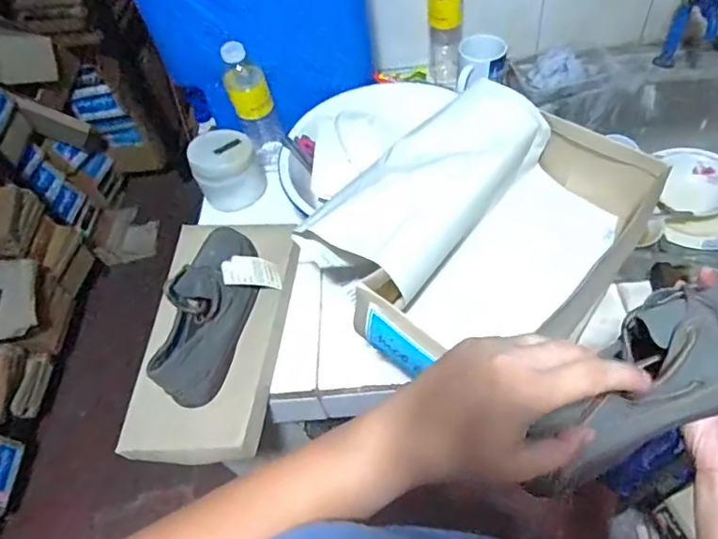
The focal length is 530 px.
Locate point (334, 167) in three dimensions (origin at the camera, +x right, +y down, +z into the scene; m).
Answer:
(-0.032, -0.138, 0.727)

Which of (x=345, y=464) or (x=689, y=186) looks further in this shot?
(x=689, y=186)

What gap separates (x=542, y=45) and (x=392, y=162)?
1.999ft

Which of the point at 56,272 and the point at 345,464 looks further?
the point at 56,272

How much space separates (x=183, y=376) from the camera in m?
0.64

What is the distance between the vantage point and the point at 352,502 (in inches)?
11.90

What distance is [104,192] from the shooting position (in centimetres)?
205.6

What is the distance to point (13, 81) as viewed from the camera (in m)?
1.56

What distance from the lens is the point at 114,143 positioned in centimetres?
202.4

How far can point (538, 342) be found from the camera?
0.983 ft

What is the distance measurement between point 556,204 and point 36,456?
1601mm

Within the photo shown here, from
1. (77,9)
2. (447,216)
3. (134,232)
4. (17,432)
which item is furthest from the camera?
(134,232)

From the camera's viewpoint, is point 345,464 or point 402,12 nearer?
point 345,464

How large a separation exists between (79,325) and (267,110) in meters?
1.19

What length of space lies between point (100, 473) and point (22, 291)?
0.61 meters

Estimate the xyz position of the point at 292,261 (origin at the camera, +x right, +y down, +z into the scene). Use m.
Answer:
(-0.093, -0.011, 0.764)

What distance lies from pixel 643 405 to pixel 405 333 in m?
0.23

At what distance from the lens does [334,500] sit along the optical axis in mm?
303

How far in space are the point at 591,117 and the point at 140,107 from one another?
1.65m

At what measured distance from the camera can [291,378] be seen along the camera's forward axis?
679mm

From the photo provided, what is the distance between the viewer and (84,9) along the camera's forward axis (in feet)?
5.52

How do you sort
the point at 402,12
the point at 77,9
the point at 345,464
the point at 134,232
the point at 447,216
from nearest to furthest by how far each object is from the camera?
the point at 345,464 < the point at 447,216 < the point at 402,12 < the point at 77,9 < the point at 134,232

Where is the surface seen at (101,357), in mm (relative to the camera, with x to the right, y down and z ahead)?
(-788, 271, 1720)
